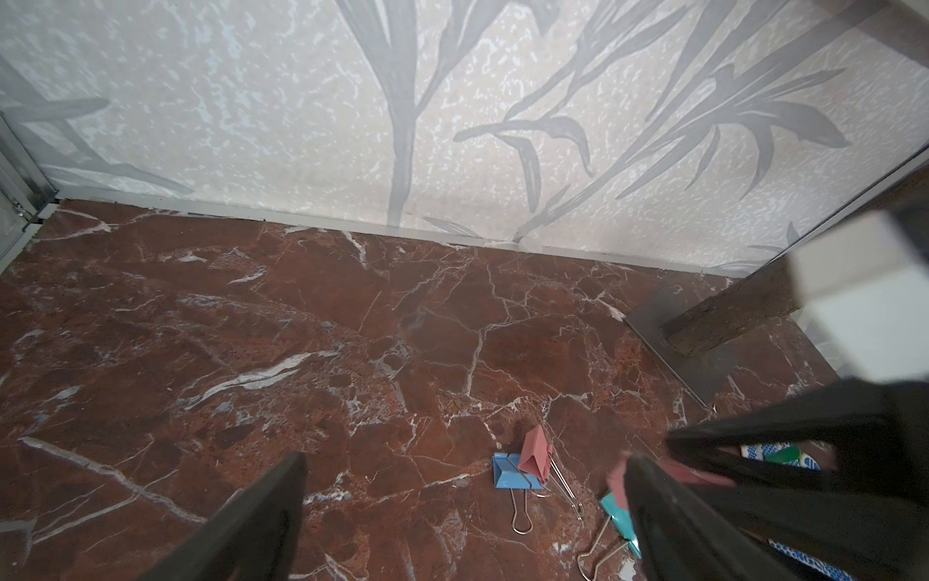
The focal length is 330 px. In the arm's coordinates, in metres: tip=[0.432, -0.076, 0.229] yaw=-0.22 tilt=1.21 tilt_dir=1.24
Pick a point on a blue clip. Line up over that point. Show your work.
Blue clip: at (511, 479)
Going straight down, the gripper lands at: (382, 548)
Offset right in the picture ≈ 0.107 m
Offset up in the picture ≈ 0.049 m
Picture right, in the arm's axes = (cos(yaw), sin(yaw)) = (cos(-0.22), sin(-0.22)) = (0.976, -0.218)
Picture up, in the arm's axes = (-sin(yaw), cos(yaw)) = (0.218, 0.976)
Move = offset right * picture right + offset up * picture up = 0.107 * (0.976, -0.218) + 0.049 * (0.218, 0.976) = (0.115, 0.024) m
New position = tip + move = (0.432, -0.076) + (0.115, 0.024) = (0.547, -0.052) m
Length of the move = sqrt(0.115^2 + 0.024^2) = 0.117 m
Lined up before the move (within 0.02 m)? 0.117 >= 0.02, so no
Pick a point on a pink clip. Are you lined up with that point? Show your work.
Pink clip: at (537, 449)
Going straight down, the gripper lands at: (382, 548)
Offset right in the picture ≈ 0.125 m
Offset up in the picture ≈ 0.068 m
Picture right, in the arm's axes = (cos(yaw), sin(yaw)) = (cos(-0.22), sin(-0.22)) = (0.976, -0.218)
Picture up, in the arm's axes = (-sin(yaw), cos(yaw)) = (0.218, 0.976)
Move = offset right * picture right + offset up * picture up = 0.125 * (0.976, -0.218) + 0.068 * (0.218, 0.976) = (0.137, 0.039) m
New position = tip + move = (0.432, -0.076) + (0.137, 0.039) = (0.569, -0.037) m
Length of the move = sqrt(0.137^2 + 0.039^2) = 0.142 m
Lined up (within 0.02 m)? 0.142 >= 0.02, so no
